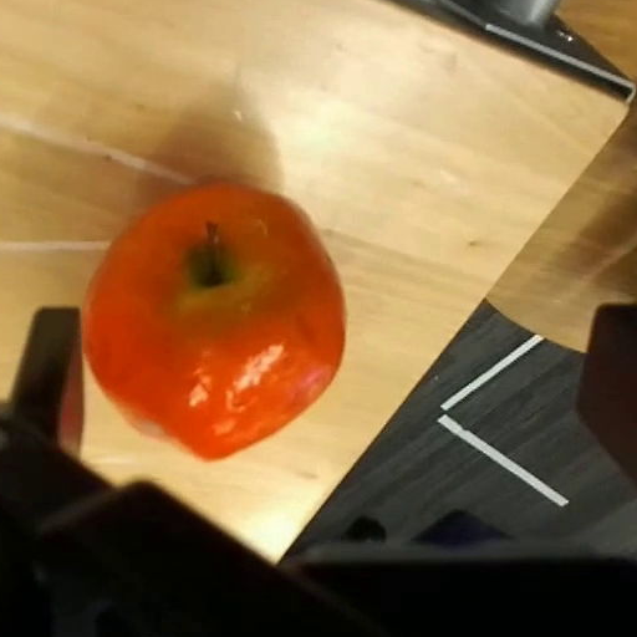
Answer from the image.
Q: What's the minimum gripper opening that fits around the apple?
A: 2.9 in.
